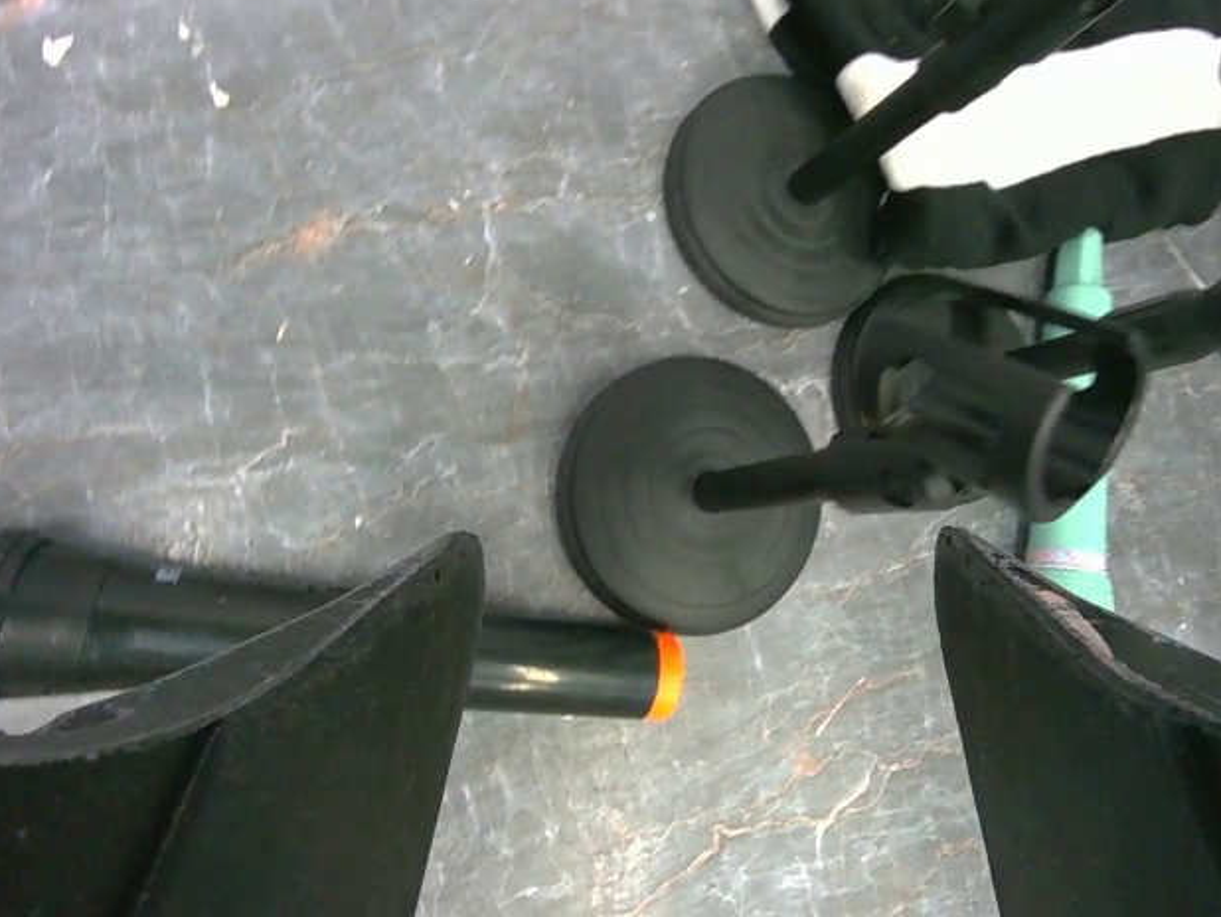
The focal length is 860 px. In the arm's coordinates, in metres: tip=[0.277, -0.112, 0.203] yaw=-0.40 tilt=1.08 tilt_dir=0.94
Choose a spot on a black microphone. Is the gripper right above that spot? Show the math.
Black microphone: at (8, 615)
Spot straight below the gripper: (515, 565)
Error right in the image ≈ -0.142 m
Error up in the image ≈ -0.013 m
Image right, in the arm's axes = (cos(yaw), sin(yaw)) = (cos(-0.40), sin(-0.40)) = (0.921, -0.389)
Image up, in the arm's axes = (-sin(yaw), cos(yaw)) = (0.389, 0.921)
Move = error right · image right + error up · image up = -0.142 · (0.921, -0.389) + (-0.013) · (0.389, 0.921) = (-0.136, 0.043) m
Target = tip + move = (0.277, -0.112) + (-0.136, 0.043) = (0.141, -0.069) m
Length of the move = √((-0.136)² + 0.043²) = 0.143 m
Lined up (within 0.02 m)? 0.143 ≥ 0.02, so no
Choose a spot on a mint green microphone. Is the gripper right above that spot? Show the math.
Mint green microphone: at (1067, 542)
Spot straight below the gripper: (515, 565)
Error right in the image ≈ 0.243 m
Error up in the image ≈ 0.008 m
Image right, in the arm's axes = (cos(yaw), sin(yaw)) = (cos(-0.40), sin(-0.40)) = (0.921, -0.389)
Image up, in the arm's axes = (-sin(yaw), cos(yaw)) = (0.389, 0.921)
Move = error right · image right + error up · image up = 0.243 · (0.921, -0.389) + 0.008 · (0.389, 0.921) = (0.227, -0.087) m
Target = tip + move = (0.277, -0.112) + (0.227, -0.087) = (0.504, -0.199) m
Length of the move = √(0.227² + (-0.087)²) = 0.243 m
Lined up (within 0.02 m)? 0.243 ≥ 0.02, so no
